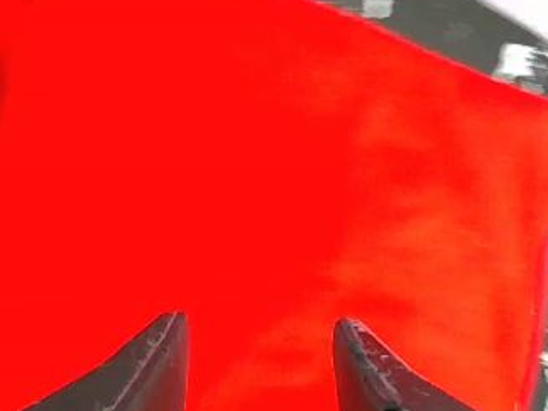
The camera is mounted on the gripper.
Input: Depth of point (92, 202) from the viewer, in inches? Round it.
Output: Estimated at 9 in.
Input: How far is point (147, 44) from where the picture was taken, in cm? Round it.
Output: Close to 25 cm.
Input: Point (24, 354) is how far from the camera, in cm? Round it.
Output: The camera is 23 cm from point (24, 354).
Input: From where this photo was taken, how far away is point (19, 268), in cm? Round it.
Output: Around 23 cm.
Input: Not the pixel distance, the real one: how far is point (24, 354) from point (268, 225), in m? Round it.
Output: About 0.10 m apart.
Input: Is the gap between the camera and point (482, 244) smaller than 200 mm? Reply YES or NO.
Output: NO
